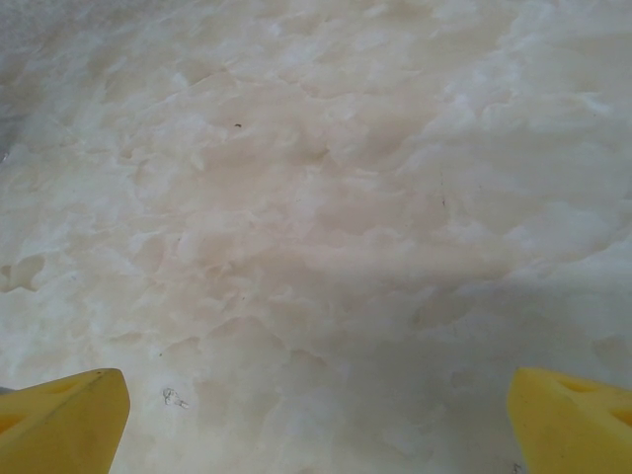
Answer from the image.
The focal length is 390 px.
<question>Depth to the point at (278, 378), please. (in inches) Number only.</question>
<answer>7.1</answer>
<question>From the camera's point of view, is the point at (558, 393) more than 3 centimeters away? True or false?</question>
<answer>true</answer>
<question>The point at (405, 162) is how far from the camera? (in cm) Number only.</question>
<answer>21.3</answer>
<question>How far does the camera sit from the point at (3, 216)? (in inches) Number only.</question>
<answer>11.8</answer>
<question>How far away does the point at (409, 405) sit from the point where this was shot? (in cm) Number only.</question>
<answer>15.9</answer>
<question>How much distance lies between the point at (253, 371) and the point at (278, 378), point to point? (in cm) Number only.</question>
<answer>1.4</answer>
